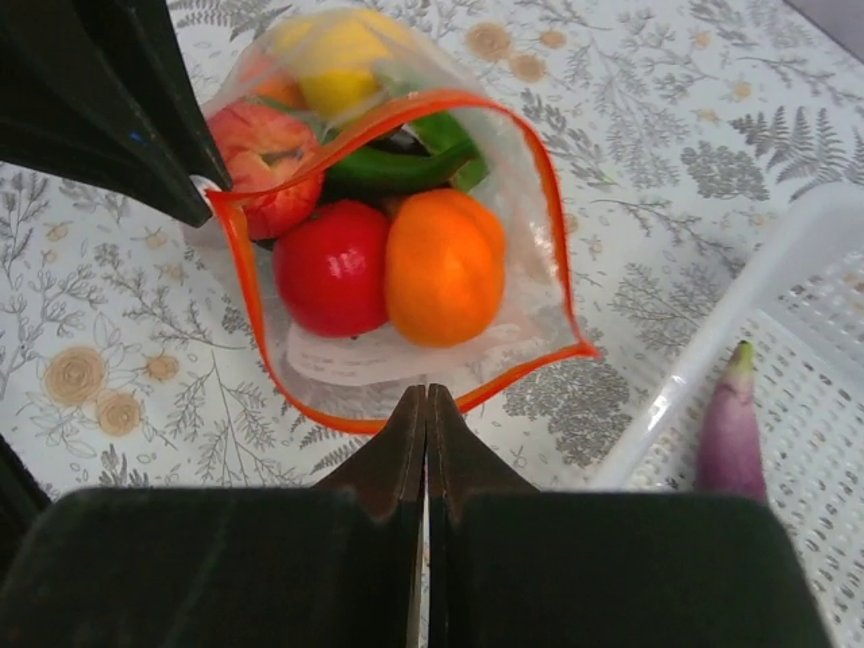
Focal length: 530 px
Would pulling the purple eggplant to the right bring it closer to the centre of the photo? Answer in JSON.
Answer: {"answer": "no"}
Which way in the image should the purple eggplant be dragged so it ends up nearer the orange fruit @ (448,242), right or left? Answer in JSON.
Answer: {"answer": "left"}
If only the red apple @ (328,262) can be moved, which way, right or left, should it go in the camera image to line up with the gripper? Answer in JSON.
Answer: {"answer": "right"}
